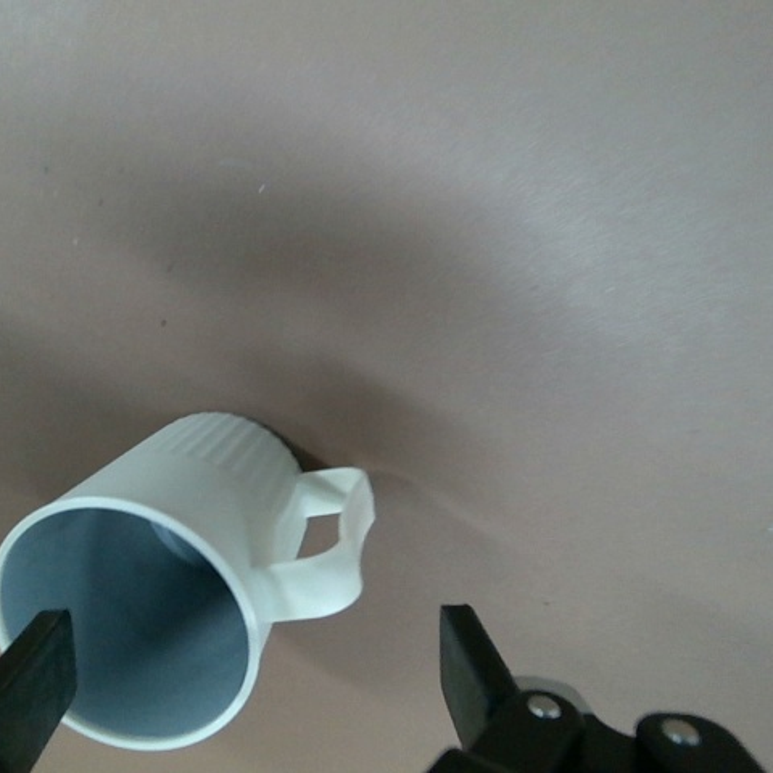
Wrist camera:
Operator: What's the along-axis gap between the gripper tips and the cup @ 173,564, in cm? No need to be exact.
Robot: 10
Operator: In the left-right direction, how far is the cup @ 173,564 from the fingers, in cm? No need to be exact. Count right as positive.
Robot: -4
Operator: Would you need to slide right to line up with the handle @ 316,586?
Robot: Yes
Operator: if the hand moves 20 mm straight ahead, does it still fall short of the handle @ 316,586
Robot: No
